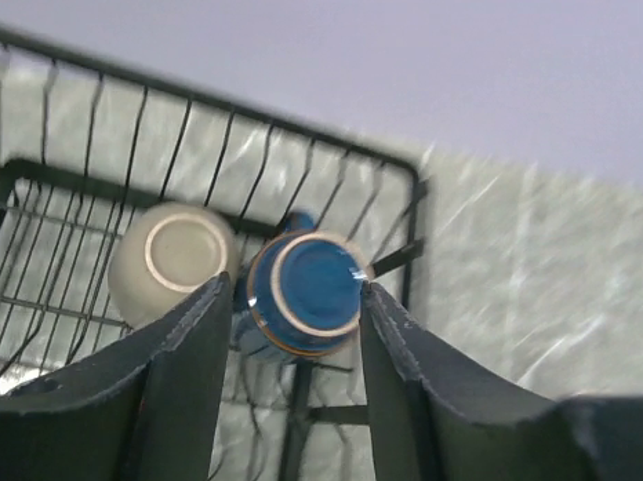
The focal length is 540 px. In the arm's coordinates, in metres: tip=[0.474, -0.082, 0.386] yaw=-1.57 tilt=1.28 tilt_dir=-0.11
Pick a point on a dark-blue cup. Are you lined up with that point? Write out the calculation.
Dark-blue cup: pixel (308, 292)
Where the gripper would land, going straight down: (167, 393)
Gap right in the image ≈ 0.035 m
Gap up in the image ≈ 0.026 m
Image right, in the arm's axes = (cos(yaw), sin(yaw)) = (cos(-1.57), sin(-1.57)) = (0.001, -1.000)
Image up, in the arm's axes = (-sin(yaw), cos(yaw)) = (1.000, 0.001)
Move = gap right × image right + gap up × image up = 0.035 × (0.001, -1.000) + 0.026 × (1.000, 0.001) = (0.026, -0.035) m
New position = tip + move = (0.474, -0.082) + (0.026, -0.035) = (0.500, -0.117) m
Length of the move = √(0.026² + (-0.035)²) = 0.044 m
Lined up (within 0.02 m)? 0.044 ≥ 0.02, so no
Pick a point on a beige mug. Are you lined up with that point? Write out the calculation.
Beige mug: pixel (169, 257)
Where the gripper would land, going straight down: (167, 393)
Gap right in the image ≈ -0.028 m
Gap up in the image ≈ 0.043 m
Image right, in the arm's axes = (cos(yaw), sin(yaw)) = (cos(-1.57), sin(-1.57)) = (0.001, -1.000)
Image up, in the arm's axes = (-sin(yaw), cos(yaw)) = (1.000, 0.001)
Move = gap right × image right + gap up × image up = -0.028 × (0.001, -1.000) + 0.043 × (1.000, 0.001) = (0.043, 0.028) m
New position = tip + move = (0.474, -0.082) + (0.043, 0.028) = (0.517, -0.054) m
Length of the move = √(0.043² + 0.028²) = 0.051 m
Lined up (within 0.02 m)? 0.051 ≥ 0.02, so no
